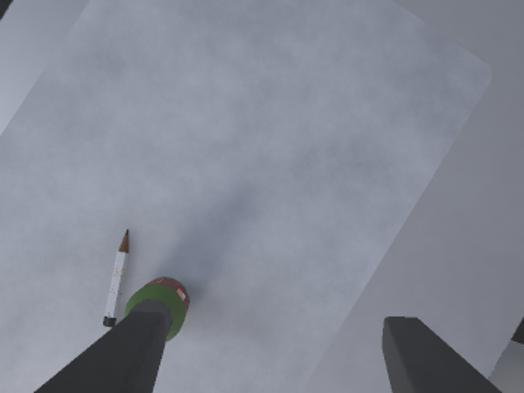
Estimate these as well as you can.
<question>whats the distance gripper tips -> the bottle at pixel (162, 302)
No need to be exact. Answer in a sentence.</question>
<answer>The bottle at pixel (162, 302) is located 12 inches from the end effector's fingertips.</answer>
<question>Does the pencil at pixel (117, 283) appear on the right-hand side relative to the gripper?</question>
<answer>Nope</answer>
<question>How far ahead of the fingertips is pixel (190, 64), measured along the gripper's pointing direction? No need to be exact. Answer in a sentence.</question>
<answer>Counting only the direction the gripper points, pixel (190, 64) is ahead of the jaw tips by 17 inches.</answer>
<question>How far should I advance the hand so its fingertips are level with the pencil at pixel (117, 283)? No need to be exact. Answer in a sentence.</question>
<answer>The fingertips would draw level with the pencil at pixel (117, 283) after a forward move of 14 inches.</answer>
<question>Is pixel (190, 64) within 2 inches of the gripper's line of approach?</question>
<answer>Nope</answer>
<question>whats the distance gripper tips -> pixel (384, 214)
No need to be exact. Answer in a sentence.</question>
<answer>Pixel (384, 214) is located 17 inches from the end effector's fingertips.</answer>
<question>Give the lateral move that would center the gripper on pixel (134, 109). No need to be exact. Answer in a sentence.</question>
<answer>Laterally, pixel (134, 109) lies away from the gripper tips by 5 inches to the left.</answer>
